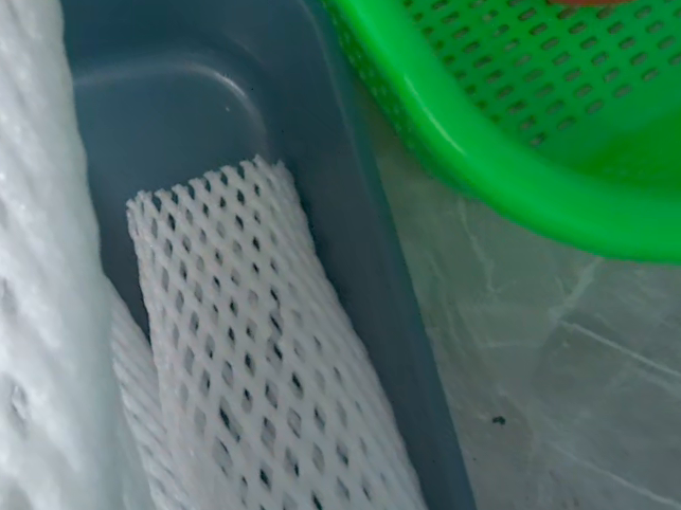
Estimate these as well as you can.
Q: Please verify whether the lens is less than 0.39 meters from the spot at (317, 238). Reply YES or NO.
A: YES.
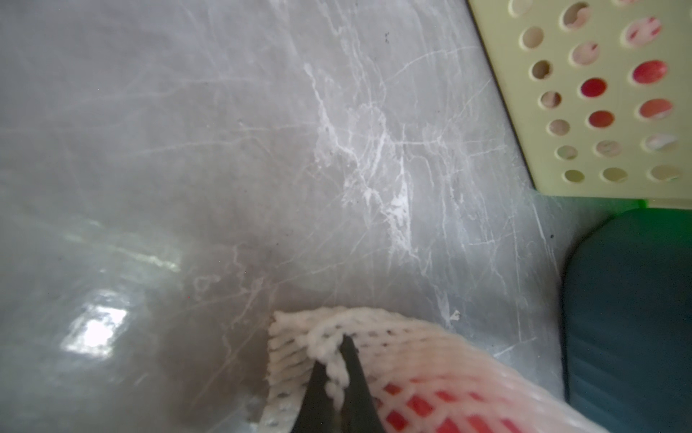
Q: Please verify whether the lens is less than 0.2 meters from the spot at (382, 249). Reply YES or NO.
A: YES.
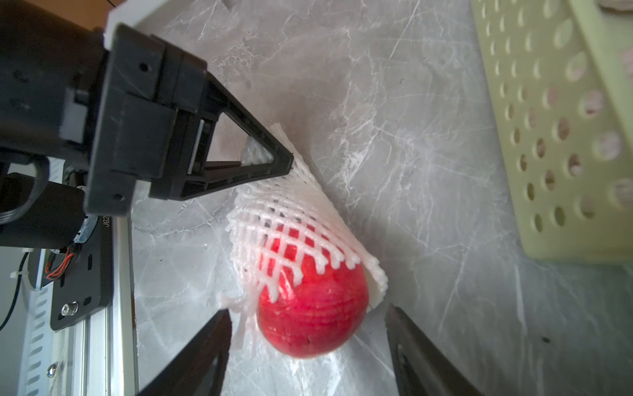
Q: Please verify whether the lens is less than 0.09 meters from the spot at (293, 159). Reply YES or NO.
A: NO.
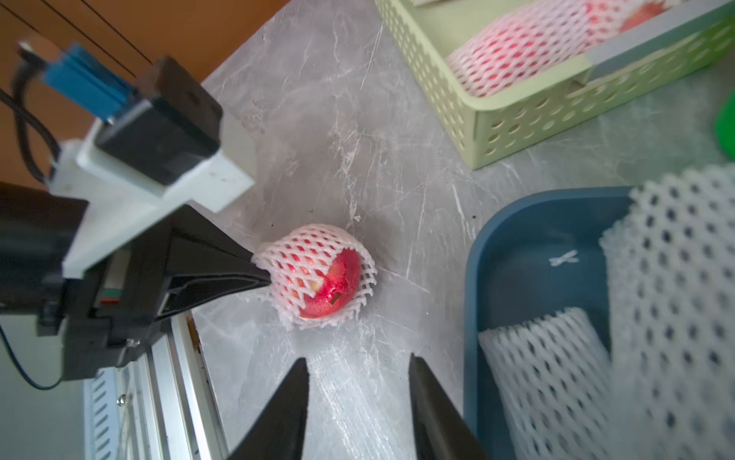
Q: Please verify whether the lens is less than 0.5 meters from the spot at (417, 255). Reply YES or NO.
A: YES.
